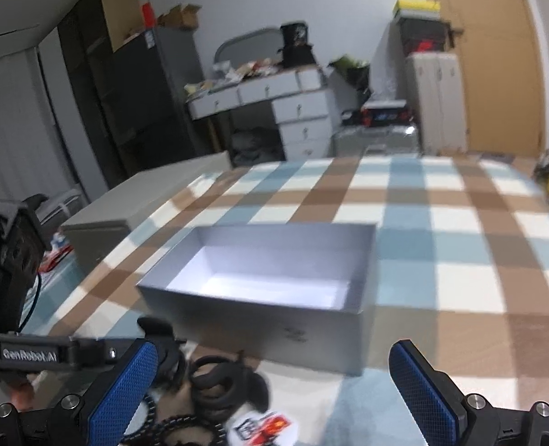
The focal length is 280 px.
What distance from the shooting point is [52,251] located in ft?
2.505

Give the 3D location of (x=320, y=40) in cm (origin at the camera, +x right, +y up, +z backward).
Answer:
(32.8, 135.8, -171.6)

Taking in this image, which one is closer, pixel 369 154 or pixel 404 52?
pixel 369 154

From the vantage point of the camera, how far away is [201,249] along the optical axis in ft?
0.945

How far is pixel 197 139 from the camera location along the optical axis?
2.000 metres

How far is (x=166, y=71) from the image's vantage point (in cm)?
169.2

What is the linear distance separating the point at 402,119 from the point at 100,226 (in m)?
1.354

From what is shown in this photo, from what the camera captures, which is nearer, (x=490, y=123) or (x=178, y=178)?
(x=178, y=178)

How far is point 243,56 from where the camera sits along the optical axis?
1.882 meters

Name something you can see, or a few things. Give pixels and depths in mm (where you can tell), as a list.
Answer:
- silver box (267, 326): 156 mm
- beaded tie (186, 439)
- white badge (263, 430): 127 mm

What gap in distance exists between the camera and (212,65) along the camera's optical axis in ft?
6.742

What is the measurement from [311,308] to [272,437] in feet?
0.263

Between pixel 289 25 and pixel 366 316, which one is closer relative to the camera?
pixel 366 316

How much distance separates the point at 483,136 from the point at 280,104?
153.7cm

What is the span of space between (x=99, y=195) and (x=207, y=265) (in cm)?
302.4

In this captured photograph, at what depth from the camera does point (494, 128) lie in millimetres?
1540

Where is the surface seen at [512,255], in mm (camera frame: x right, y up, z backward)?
(253, -23, -214)

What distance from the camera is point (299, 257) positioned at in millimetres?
243
